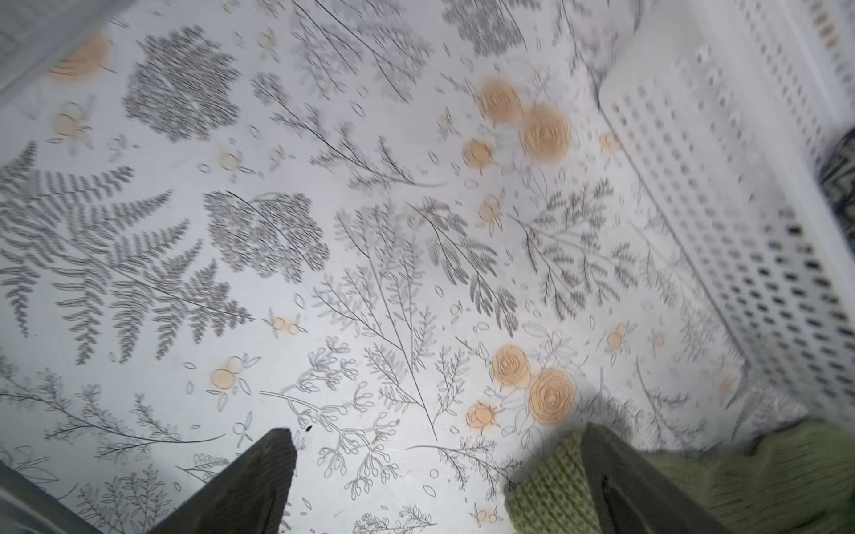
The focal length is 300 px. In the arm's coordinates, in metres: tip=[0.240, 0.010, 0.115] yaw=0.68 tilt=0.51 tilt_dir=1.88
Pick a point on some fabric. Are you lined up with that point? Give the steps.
Fabric: at (334, 228)
Going straight down, the gripper lands at: (400, 349)
Error right in the image ≈ -0.042 m
Error up in the image ≈ 0.075 m
Image right, in the arm's axes = (cos(yaw), sin(yaw)) = (cos(0.68), sin(0.68)) = (0.778, 0.629)
Image up, in the arm's axes = (-sin(yaw), cos(yaw)) = (-0.629, 0.778)
Move = error right · image right + error up · image up = -0.042 · (0.778, 0.629) + 0.075 · (-0.629, 0.778) = (-0.080, 0.032) m
Target = tip + move = (0.240, 0.010) + (-0.080, 0.032) = (0.160, 0.042) m
Distance to move = √((-0.080)² + 0.032²) = 0.086 m
Lined up (within 0.02 m)? 0.086 ≥ 0.02, so no
